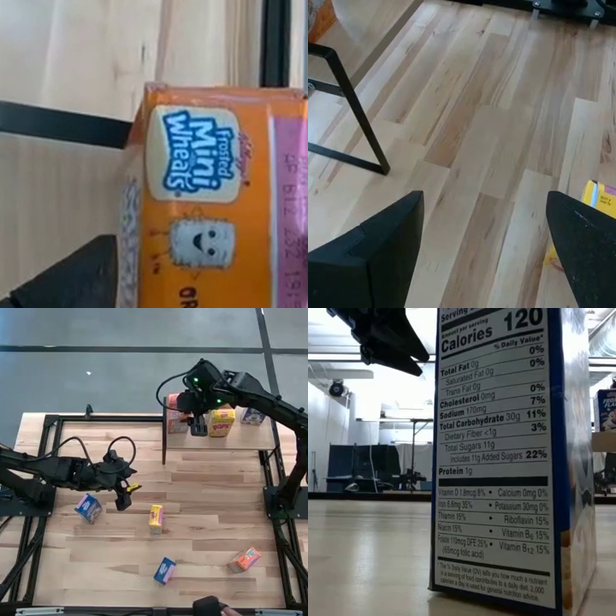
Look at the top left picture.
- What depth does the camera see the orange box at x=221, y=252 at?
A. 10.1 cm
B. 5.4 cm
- A. 10.1 cm
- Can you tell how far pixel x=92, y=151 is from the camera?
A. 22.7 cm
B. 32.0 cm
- A. 22.7 cm
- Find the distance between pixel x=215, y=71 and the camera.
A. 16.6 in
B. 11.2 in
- A. 16.6 in
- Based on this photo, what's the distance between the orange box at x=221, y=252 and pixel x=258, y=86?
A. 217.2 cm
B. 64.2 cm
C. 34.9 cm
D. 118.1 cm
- C. 34.9 cm
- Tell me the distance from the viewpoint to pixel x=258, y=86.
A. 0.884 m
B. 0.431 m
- B. 0.431 m
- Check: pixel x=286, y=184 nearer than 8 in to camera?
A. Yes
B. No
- A. Yes
